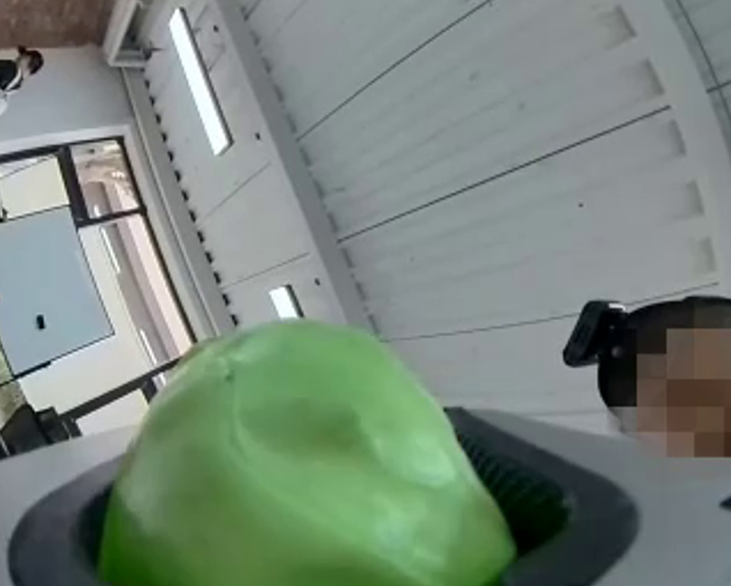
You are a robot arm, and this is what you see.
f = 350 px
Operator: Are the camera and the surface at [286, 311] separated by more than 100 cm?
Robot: Yes.
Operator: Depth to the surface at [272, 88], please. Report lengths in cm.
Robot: 201.6
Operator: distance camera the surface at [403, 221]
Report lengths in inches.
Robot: 75.5
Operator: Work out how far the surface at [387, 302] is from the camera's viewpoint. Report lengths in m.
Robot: 2.211
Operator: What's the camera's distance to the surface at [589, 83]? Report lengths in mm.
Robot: 1155
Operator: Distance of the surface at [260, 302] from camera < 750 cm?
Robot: Yes.
